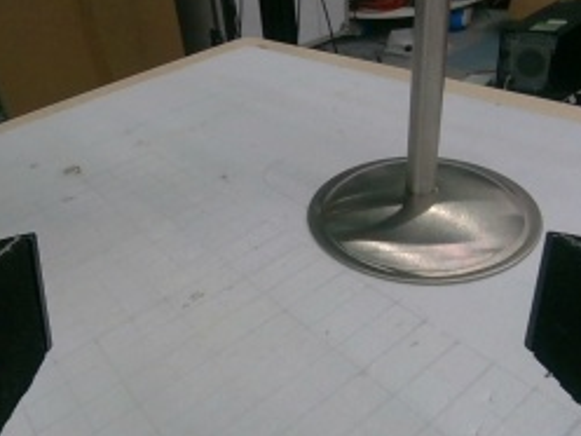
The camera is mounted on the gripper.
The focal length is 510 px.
Quick one: depth of the point at <254, 43>?
Answer:
About 759 millimeters
What distance separates the point at <495, 282> from the camera?
Answer:
About 297 millimeters
Which object has the greater depth, the point at <460, 336> or the point at <446, 106>?
Answer:
The point at <446, 106>
Please tell me the depth of the point at <385, 19> as seen from the camera.
Answer:
About 2828 millimeters
Please give distance of the point at <544, 134> from the point at <460, 336>.
Answer:
About 240 millimeters
Roughly how much farther back than the point at <263, 247> is the point at <544, 134>?
Answer:
About 91 millimeters
